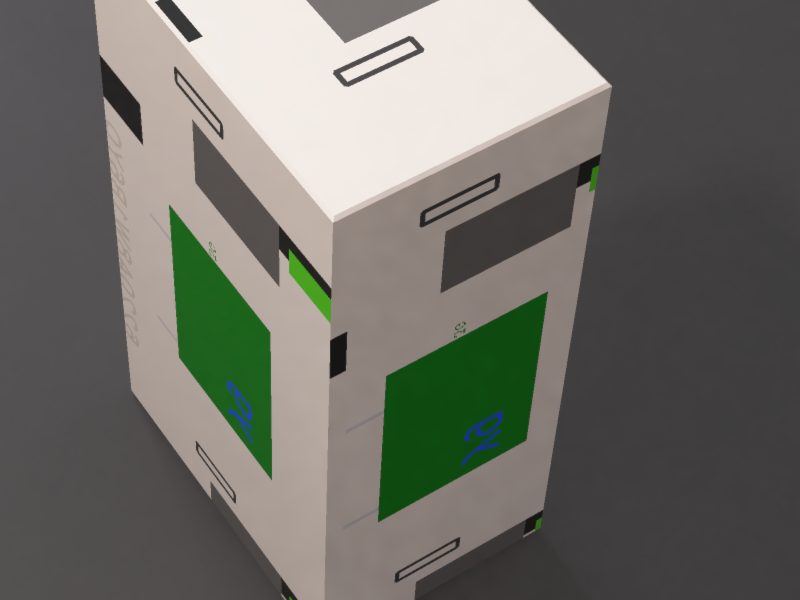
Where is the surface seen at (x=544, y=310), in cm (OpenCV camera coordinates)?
(3.1, 0.2, 49.1)

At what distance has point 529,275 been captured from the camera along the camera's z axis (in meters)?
0.48

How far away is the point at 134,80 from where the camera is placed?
1.577ft

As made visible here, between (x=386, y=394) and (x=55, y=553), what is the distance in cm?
12.6

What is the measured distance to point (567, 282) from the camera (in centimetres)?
48.9

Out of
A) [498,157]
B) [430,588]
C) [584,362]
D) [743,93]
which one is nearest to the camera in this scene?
[498,157]

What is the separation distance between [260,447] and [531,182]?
0.10 metres

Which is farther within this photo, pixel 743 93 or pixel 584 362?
pixel 743 93

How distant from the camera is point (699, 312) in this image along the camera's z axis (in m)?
0.62

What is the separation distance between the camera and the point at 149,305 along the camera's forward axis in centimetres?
54.4

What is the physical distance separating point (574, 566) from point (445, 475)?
62 millimetres

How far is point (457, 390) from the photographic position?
494 millimetres

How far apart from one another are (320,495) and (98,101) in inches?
7.90

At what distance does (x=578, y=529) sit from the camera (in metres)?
0.57

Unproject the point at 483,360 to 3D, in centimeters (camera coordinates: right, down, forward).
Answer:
(1.8, 1.3, 49.1)

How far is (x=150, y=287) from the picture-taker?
537mm

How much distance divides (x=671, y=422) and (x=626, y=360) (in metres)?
0.02

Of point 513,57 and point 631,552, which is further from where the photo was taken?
point 631,552

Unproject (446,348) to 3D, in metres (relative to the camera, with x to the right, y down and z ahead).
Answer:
(0.010, 0.010, 0.478)

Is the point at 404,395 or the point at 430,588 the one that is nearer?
the point at 404,395

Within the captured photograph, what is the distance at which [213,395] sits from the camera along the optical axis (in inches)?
20.92

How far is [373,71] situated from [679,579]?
0.599 ft

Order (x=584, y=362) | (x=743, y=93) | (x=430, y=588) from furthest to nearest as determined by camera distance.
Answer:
(x=743, y=93), (x=584, y=362), (x=430, y=588)
